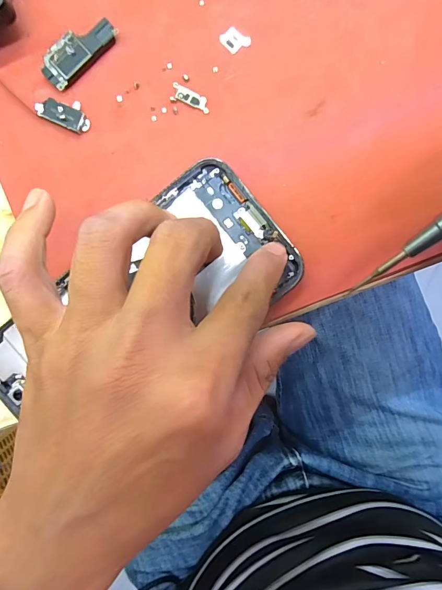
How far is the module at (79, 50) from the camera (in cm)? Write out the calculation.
Opposite edges: (47, 80), (109, 21)
True size ≈ 4.2 cm
Size in the image = √((109 - 47)² + (80 - 21)²) = 86 px
Focal length ≈ 350 px
Distance = focal length · true size / size in the image = 350 · 4.2 / 86 = 17.1 cm
